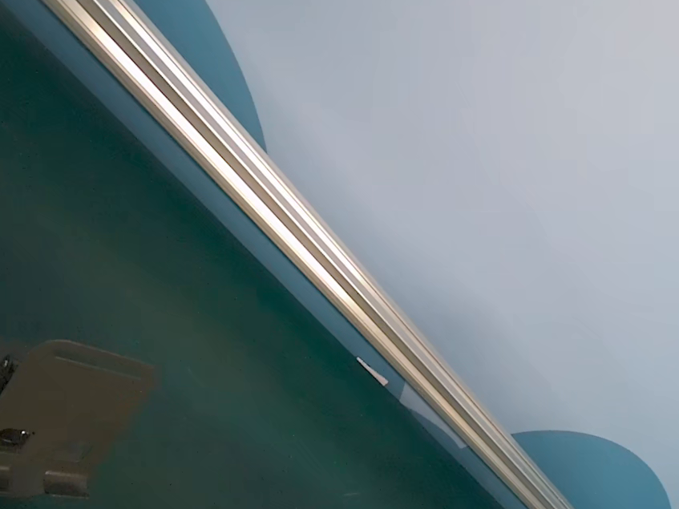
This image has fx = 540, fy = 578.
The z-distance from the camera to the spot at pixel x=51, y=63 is 43.1cm.
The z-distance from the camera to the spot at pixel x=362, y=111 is 41.6cm.
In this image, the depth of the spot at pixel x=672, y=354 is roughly 47.2cm.
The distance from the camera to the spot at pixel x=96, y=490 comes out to 31.6cm.
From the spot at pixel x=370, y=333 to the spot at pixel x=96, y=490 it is 24.1cm.
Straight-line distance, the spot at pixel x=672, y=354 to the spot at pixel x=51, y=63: 55.7cm.
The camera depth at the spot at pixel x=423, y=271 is 48.7cm.
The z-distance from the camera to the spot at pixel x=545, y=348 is 50.5cm.
